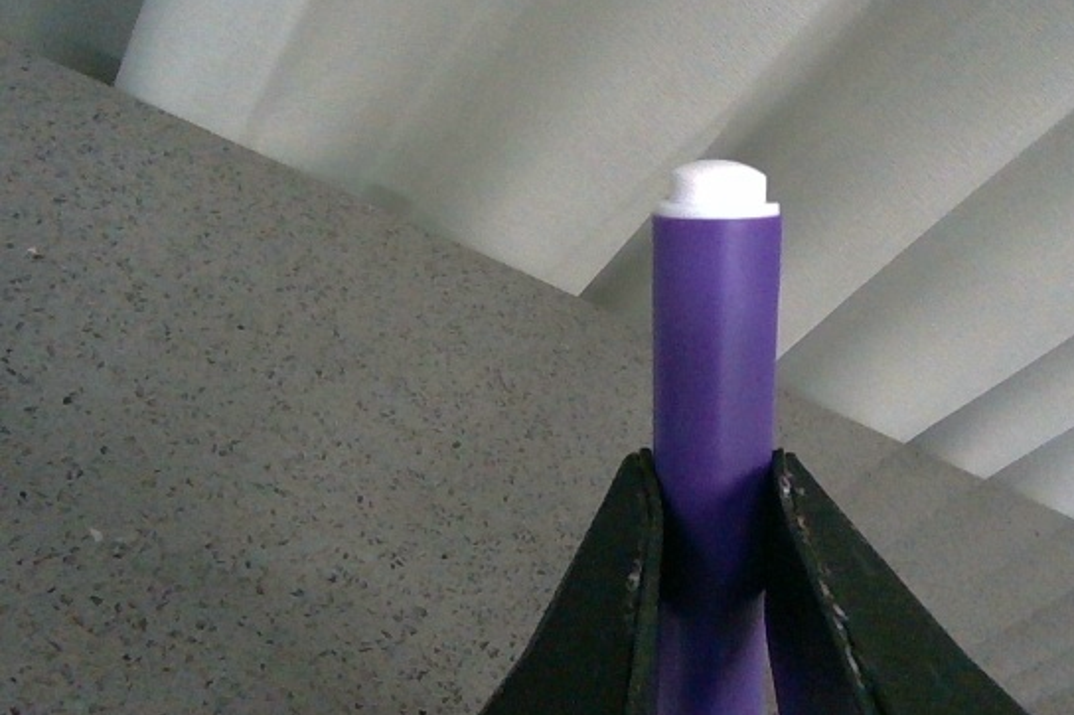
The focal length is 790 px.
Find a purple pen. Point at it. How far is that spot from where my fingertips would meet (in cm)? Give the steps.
Where the fingertips would meet: pixel (699, 486), depth ≈ 10.2 cm
Purple pen: pixel (717, 230), depth ≈ 8.6 cm
Forward = object depth - fingertip depth = 8.6 - 10.2 = -1.6 cm
Right of the fingertips ≈ 0.1 cm
Down from the fingertips ≈ -3.1 cm
Total distance = √(forward² + right² + down²) = √((-1.6)² + 0.1² + (-3.1)²) = 3.5 cm
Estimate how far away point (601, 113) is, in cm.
35.9
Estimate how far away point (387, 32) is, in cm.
32.0
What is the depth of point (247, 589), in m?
0.216
